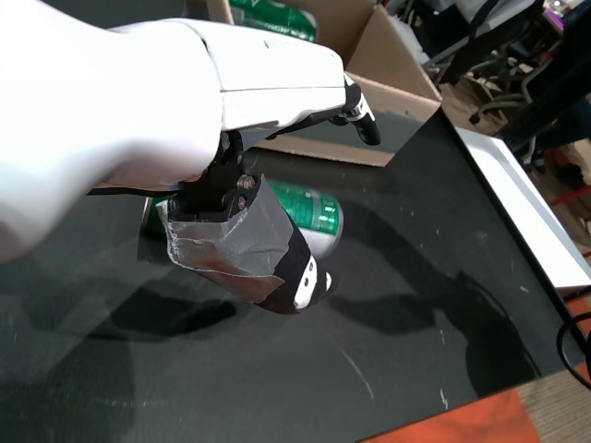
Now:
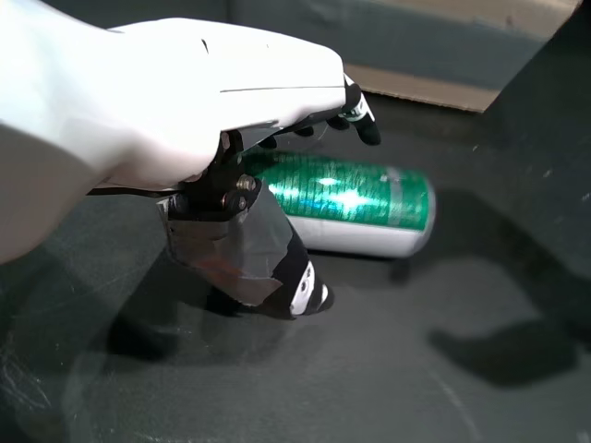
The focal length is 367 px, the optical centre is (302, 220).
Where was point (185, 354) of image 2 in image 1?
[140, 332]
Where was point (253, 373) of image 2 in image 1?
[201, 348]
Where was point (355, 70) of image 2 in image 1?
hidden
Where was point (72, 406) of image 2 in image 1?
[26, 377]
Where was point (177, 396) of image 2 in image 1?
[133, 367]
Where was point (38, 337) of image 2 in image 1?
out of view
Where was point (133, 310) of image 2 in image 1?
[89, 293]
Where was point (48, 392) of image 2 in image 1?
out of view
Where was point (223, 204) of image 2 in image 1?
moved
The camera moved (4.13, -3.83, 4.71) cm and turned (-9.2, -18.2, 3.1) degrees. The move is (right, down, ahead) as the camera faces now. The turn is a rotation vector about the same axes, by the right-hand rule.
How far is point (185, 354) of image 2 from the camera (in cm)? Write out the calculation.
Same point in image 1: (140, 332)
Lens distortion: small
With the camera's turn undone = (140, 332) rotated by (9.2, 18.2, -3.1) degrees = (273, 268)
Parallax in x = 273 - 185 = 88 px
Pixels from centre = 273 - 302 = -29 px
Depth = (focal length * move right - pixels from centre * move ahead) / parallax = (367 * 4.13 - (-29) * 4.71) / 88 = (1515.71 - (-136.59)) / 88 = 1652.3 / 88 = 18.8 cm
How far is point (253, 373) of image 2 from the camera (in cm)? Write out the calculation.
Same point in image 1: (201, 348)
Lens distortion: small
With the camera's turn undone = (201, 348) rotated by (9.2, 18.2, -3.1) degrees = (327, 283)
Parallax in y = 283 - 373 = -90 px
Pixels from centre = 283 - 220 = 63 px
Depth = (focal length * move down - pixels from centre * move ahead) / parallax = (367 * (-3.83) - 63 * 4.71) / (-90) = (-1405.61 - 296.73) / (-90) = -1702.34 / (-90) = 18.9 cm
